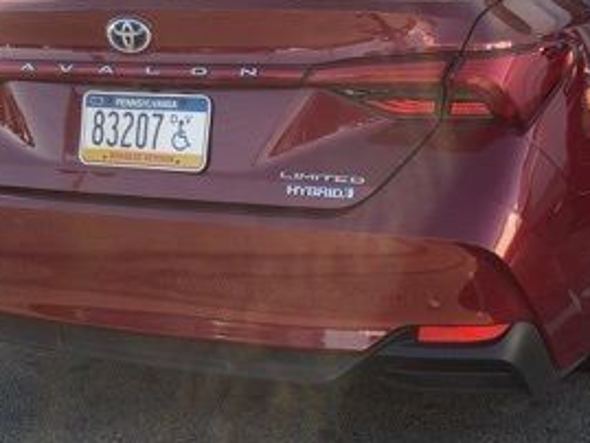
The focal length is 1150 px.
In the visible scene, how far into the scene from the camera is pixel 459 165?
2444 millimetres

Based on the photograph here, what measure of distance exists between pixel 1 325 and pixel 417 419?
3.87 feet

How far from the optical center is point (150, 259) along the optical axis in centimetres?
264

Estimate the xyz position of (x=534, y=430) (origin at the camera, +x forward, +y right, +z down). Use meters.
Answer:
(3.22, 0.66, 0.57)

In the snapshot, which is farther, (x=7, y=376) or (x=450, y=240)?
(x=7, y=376)

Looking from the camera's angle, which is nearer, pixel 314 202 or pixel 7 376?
pixel 314 202

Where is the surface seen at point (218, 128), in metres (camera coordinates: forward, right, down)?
(2.58, -0.17, -0.21)

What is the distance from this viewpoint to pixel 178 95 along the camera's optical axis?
262 cm

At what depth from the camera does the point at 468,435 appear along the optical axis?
10.5ft

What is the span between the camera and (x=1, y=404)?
3473 mm

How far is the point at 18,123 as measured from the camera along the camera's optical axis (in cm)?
282

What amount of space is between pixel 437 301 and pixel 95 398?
142 cm

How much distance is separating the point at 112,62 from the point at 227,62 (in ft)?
0.96

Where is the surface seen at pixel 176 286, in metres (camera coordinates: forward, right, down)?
(2.64, -0.27, 0.14)

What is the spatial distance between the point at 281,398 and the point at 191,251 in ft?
3.18

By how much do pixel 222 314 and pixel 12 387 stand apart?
1237 millimetres

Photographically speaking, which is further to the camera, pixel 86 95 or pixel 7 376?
pixel 7 376

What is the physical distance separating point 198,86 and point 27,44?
49cm

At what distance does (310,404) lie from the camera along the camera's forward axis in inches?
133

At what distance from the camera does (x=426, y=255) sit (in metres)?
2.43

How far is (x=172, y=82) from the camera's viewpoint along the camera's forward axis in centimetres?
261
